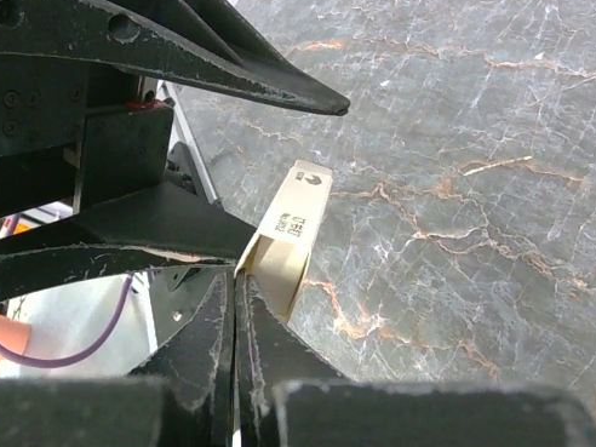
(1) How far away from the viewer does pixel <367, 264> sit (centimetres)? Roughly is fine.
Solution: 30 centimetres.
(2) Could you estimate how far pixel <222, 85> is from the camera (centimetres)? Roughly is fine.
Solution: The depth is 17 centimetres.
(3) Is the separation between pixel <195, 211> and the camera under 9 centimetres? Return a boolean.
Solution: false
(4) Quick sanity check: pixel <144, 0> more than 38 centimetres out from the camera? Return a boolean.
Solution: false
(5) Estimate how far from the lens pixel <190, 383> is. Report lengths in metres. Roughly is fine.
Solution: Looks like 0.07 metres.
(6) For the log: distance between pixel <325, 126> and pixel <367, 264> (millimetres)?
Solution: approx 130 millimetres
